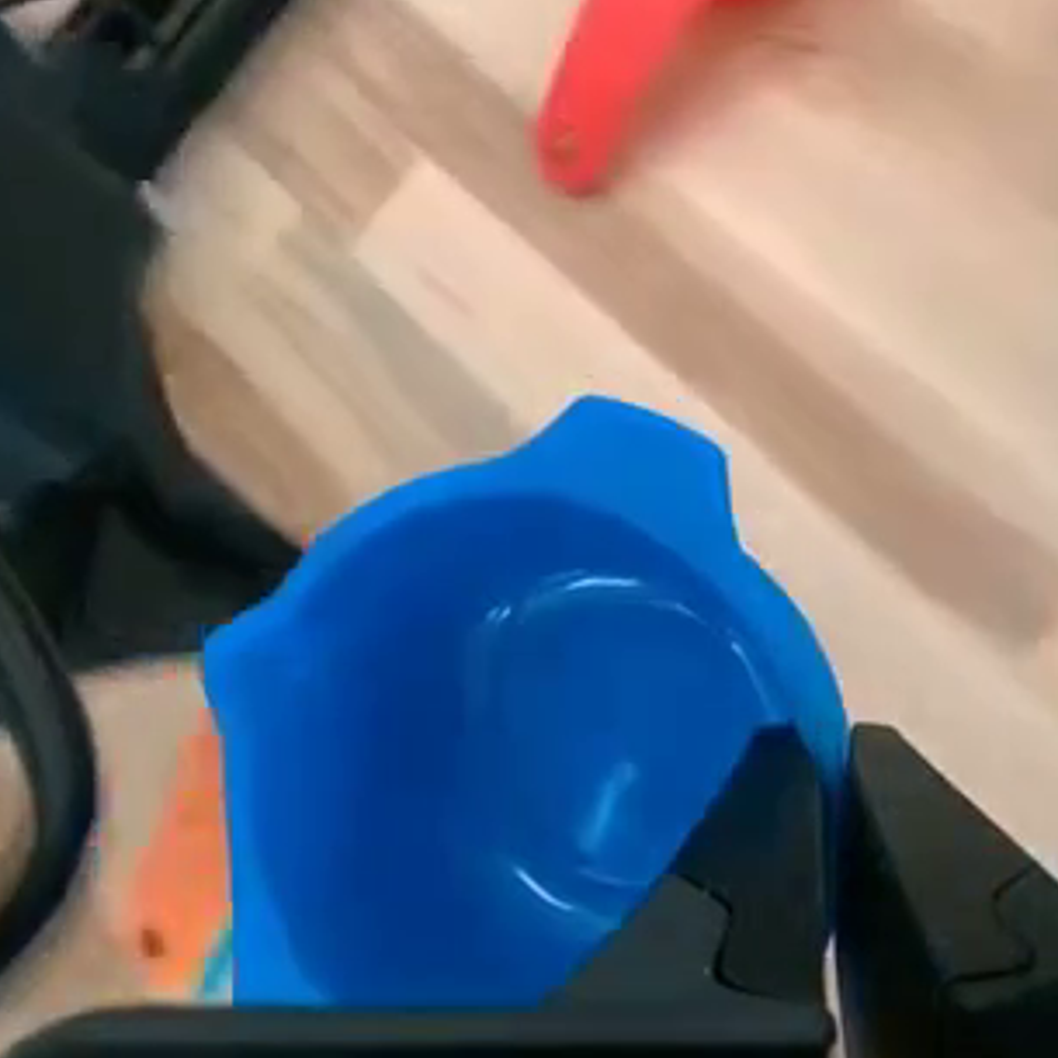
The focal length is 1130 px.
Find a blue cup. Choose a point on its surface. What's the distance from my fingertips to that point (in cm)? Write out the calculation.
Where the fingertips would meet: pixel (795, 783), depth ≈ 10.9 cm
Blue cup: pixel (525, 650), depth ≈ 13.3 cm
Ahead = object depth - fingertip depth = 13.3 - 10.9 = 2.4 cm
Right of the fingertips ≈ -3.0 cm
Down from the fingertips ≈ -1.2 cm
Distance = √(ahead² + right² + down²) = √(2.4² + (-3.0)² + (-1.2)²) = 4.0 cm
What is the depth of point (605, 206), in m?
0.36
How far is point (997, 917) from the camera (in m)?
0.07
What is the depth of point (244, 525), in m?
0.23
